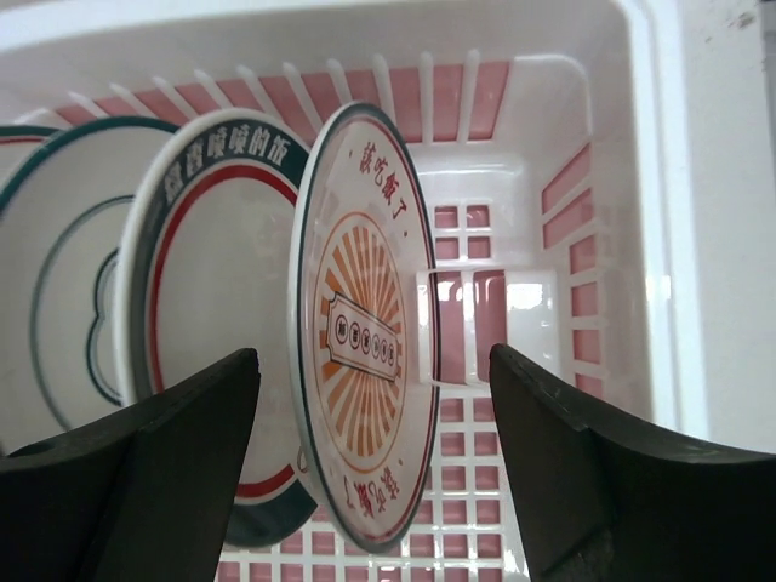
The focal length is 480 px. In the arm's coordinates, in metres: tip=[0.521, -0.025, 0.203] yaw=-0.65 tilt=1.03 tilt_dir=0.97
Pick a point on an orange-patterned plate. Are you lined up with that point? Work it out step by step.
Orange-patterned plate: pixel (361, 247)
Where the gripper would land, going straight down: (391, 360)
Error right in the image ≈ -0.009 m
Error up in the image ≈ 0.043 m
Image right, in the arm's axes = (cos(yaw), sin(yaw)) = (cos(-0.65), sin(-0.65)) = (0.796, -0.605)
Image up, in the arm's axes = (-sin(yaw), cos(yaw)) = (0.605, 0.796)
Move = error right * image right + error up * image up = -0.009 * (0.796, -0.605) + 0.043 * (0.605, 0.796) = (0.019, 0.040) m
New position = tip + move = (0.521, -0.025) + (0.019, 0.040) = (0.540, 0.015) m
Length of the move = sqrt(0.019^2 + 0.040^2) = 0.044 m
Lined up (within 0.02 m)? 0.044 >= 0.02, so no
